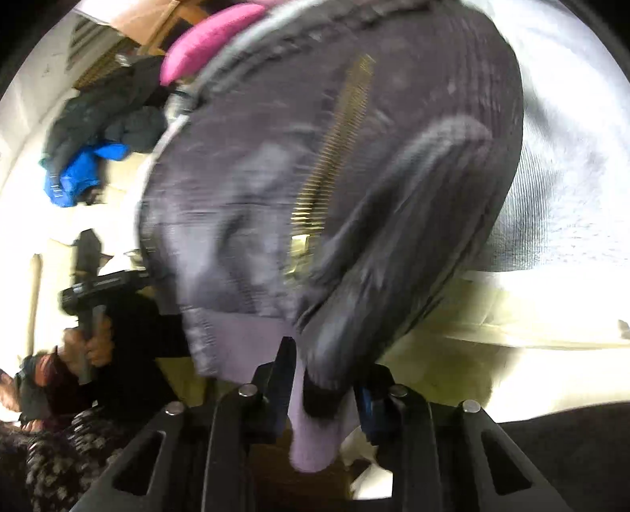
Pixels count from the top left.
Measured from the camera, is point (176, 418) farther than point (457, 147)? No
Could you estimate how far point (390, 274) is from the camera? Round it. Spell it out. Seven centimetres
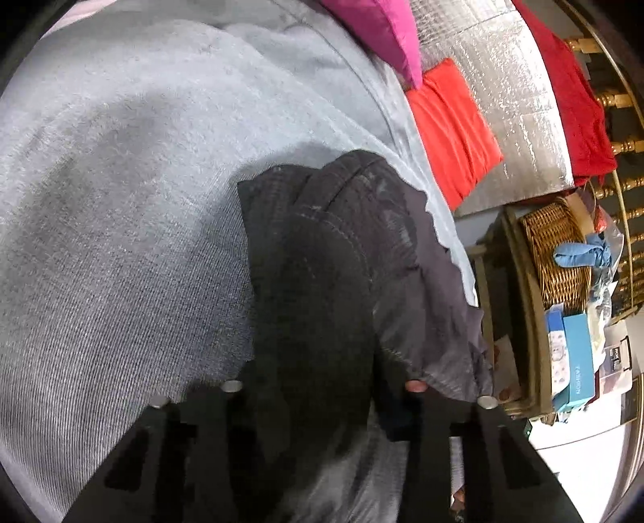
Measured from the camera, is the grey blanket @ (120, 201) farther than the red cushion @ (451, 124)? No
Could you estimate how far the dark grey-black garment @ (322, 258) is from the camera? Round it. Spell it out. Ten centimetres
